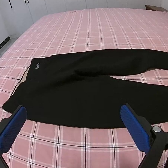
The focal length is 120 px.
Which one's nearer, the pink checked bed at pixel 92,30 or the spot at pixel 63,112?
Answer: The spot at pixel 63,112, it seems.
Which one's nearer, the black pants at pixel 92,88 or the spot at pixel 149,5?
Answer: The black pants at pixel 92,88, it seems.
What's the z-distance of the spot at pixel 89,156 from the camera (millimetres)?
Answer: I'd say 305 millimetres.
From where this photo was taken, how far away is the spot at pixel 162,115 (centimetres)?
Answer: It's 34.8 centimetres away.
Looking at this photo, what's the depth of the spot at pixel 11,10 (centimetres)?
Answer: 183.0 centimetres or so.
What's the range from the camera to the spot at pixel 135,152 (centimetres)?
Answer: About 29.2 centimetres from the camera.
